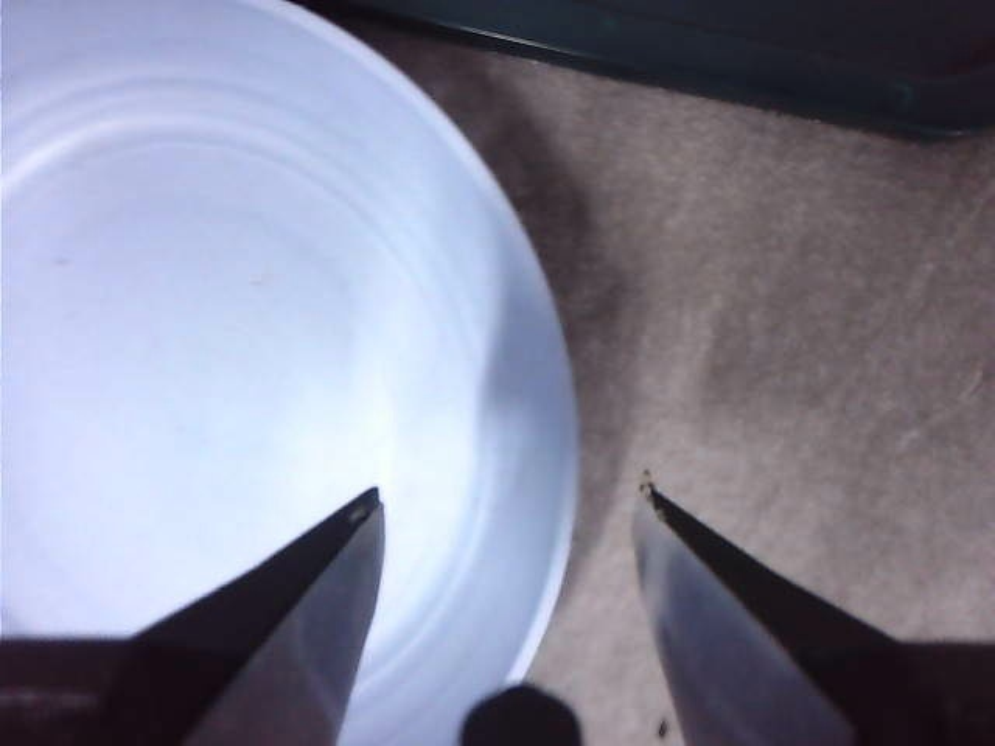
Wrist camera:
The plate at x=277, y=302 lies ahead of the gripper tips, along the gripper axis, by 43 mm.
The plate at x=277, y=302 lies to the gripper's left.
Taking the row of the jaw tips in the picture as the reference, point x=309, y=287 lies above it.
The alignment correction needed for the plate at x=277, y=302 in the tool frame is 54 mm left and 28 mm up.
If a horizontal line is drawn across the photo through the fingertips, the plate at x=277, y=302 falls above it.
